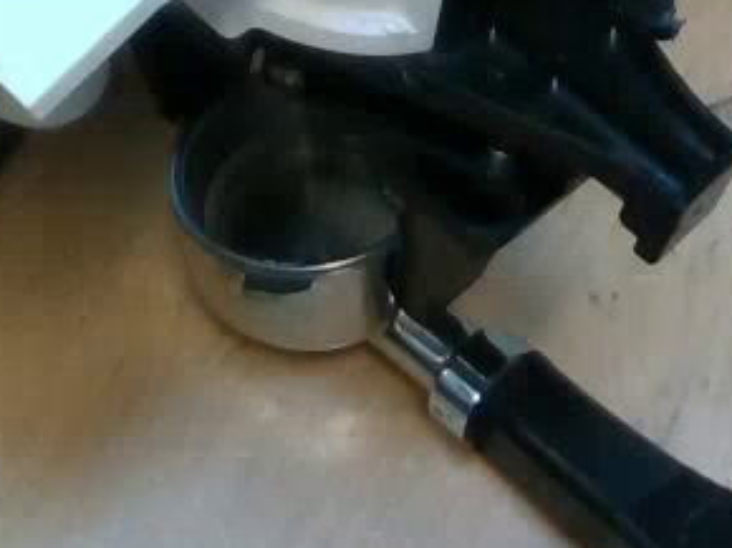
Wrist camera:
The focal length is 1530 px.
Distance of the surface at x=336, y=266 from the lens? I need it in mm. ~318 millimeters
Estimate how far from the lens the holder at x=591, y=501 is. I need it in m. ~0.313 meters
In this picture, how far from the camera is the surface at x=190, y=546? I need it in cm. ~33.3 centimeters
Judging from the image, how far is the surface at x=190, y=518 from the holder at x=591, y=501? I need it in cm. ~8.8 centimeters
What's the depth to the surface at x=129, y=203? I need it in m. ~0.381 meters
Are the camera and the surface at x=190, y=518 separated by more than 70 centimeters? No
